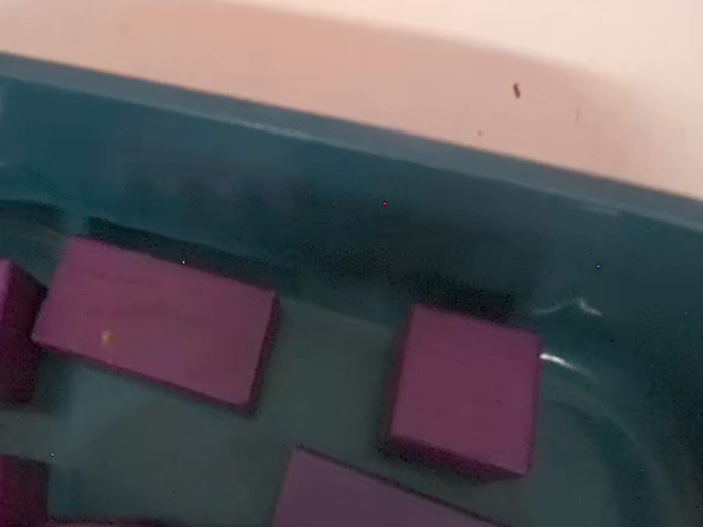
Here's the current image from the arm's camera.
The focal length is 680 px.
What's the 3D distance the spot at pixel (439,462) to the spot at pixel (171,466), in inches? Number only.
2.7
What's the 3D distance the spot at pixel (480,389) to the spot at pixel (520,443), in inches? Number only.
0.5
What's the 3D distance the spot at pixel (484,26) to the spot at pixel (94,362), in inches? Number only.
6.1
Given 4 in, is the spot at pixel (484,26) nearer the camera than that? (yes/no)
no
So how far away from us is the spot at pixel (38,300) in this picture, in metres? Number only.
0.175
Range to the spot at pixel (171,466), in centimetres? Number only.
17.7
